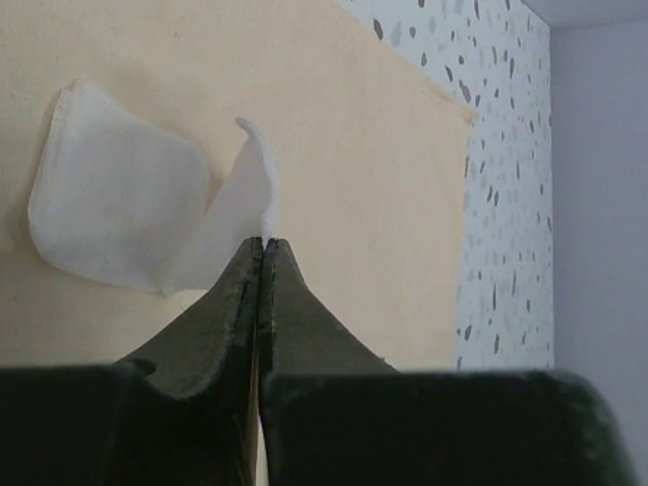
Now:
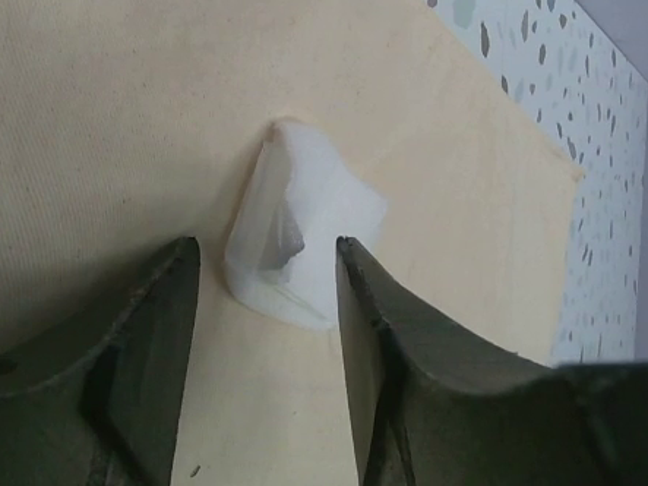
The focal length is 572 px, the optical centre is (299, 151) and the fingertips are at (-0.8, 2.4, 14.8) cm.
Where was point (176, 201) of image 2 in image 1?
out of view
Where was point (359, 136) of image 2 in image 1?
[184, 83]
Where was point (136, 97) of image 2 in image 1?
out of view
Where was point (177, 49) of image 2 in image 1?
out of view
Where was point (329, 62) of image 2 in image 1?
[131, 2]
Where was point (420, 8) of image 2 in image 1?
out of view
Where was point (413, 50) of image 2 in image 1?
out of view
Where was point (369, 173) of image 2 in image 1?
[204, 123]
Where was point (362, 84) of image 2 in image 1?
[180, 26]
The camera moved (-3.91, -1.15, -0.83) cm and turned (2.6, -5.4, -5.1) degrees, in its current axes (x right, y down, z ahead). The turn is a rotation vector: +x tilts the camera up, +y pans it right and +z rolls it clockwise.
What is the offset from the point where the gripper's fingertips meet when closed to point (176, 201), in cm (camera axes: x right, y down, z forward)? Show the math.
In image 1: out of view, so can't triangulate
Depth by eye ≈ 14.1 cm
Right of the camera = (x − centre x) × depth ÷ focal length = (176 − 299) × 14.1 ÷ 572 = -3.0 cm
Down from the camera = (y − centre y) × depth ÷ focal length = (201 − 151) × 14.1 ÷ 572 = 1.2 cm
Offset = (right, down, depth) − fingertips = (-3.0, 1.2, 14.1) − (-0.8, 2.4, 14.8) = (-2.2, -1.2, -0.7) cm
Would the fingertips close on that exact spot? maybe
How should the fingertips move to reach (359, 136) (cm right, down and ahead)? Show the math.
In image 1: (184, 83)
Lens distortion: small
Corrected for the turn = (184, 83) rotated by (-2.6, 5.4, 5.1) degrees = (245, 103)
Shift in x = 245 − 359 = -114 px
Pixels from centre = 245 − 299 = -54 px
Depth = (focal length × move right − pixels from centre × move ahead) ÷ shift = (572 × (-3.91) − (-54) × (-0.83)) ÷ (-114) = (-2236.52 − 44.82) ÷ (-114) = -2281.34 ÷ (-114) = 20.0 cm
Right of the camera = (x − centre x) × depth ÷ focal length = (359 − 299) × 20.0 ÷ 572 = 2.1 cm
Down from the camera = (y − centre y) × depth ÷ focal length = (136 − 151) × 20.0 ÷ 572 = -0.5 cm
Offset = (right, down, depth) − fingertips = (2.1, -0.5, 20.0) − (-0.8, 2.4, 14.8) = (2.9, -2.9, 5.2) cm
Would the fingertips close on that exact spot? no
